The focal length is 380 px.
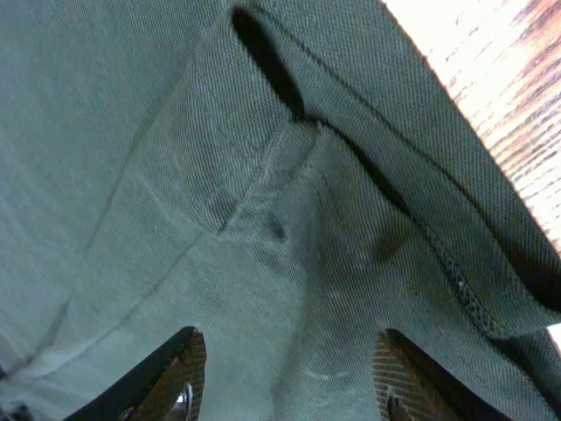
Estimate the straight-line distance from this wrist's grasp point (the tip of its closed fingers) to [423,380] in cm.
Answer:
3.8

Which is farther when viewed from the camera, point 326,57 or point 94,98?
point 94,98

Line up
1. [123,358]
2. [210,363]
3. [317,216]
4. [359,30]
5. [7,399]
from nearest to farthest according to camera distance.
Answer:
[359,30] < [317,216] < [210,363] < [123,358] < [7,399]

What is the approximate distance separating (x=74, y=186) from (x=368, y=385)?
15.3 cm

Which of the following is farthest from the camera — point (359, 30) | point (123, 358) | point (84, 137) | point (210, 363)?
point (123, 358)

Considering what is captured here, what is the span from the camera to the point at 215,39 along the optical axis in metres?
0.104

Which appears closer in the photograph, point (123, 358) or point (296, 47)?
point (296, 47)

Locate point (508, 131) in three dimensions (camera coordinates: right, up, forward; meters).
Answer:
(0.056, 0.019, 0.090)

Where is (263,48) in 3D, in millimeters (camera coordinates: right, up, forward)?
(-5, 45, 105)

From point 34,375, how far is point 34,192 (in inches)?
8.51

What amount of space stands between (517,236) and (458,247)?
0.049 feet

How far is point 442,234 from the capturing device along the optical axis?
0.108 m

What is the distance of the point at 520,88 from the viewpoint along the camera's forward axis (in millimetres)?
85

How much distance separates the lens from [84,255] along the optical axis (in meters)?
0.197

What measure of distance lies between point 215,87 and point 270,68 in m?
0.017

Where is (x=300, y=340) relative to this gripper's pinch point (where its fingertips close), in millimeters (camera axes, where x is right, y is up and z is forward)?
(7, -19, 60)

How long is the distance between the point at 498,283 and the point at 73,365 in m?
0.287

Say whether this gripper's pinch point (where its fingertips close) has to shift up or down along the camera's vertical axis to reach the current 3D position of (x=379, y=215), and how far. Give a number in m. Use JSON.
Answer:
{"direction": "up", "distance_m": 0.033}

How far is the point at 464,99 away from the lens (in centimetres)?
9.1

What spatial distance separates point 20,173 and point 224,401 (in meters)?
0.158

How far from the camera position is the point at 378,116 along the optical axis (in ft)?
0.329

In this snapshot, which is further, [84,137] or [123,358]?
[123,358]

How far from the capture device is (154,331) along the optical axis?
0.204 metres

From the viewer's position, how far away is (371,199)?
10.9 cm

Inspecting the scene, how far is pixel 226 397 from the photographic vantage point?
207 mm

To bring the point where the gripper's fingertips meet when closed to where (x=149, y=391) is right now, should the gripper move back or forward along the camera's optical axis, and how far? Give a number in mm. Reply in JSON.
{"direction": "back", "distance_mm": 32}

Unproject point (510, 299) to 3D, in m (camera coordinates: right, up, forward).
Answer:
(0.065, -0.025, 0.105)
